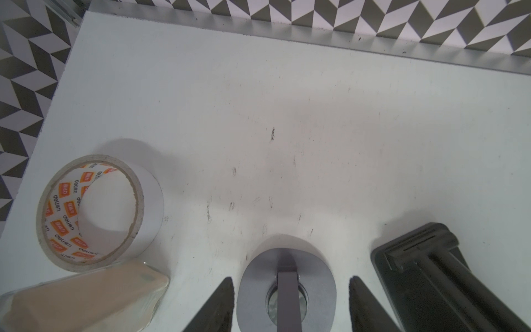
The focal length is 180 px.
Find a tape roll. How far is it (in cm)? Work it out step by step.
Location: (65, 248)
Opposite edges: (82, 157), (113, 261)
Span in the image = √((113 − 82)² + (261 − 157)²) = 109 px
True span ≈ 8.9 cm
Depth = focal length × true span / span in the image = 180 × 8.9 / 109 = 14.7 cm
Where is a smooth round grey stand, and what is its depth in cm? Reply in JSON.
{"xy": [316, 278], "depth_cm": 16.6}
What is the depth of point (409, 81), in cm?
19.6
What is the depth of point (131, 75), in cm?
20.3
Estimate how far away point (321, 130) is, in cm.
18.8
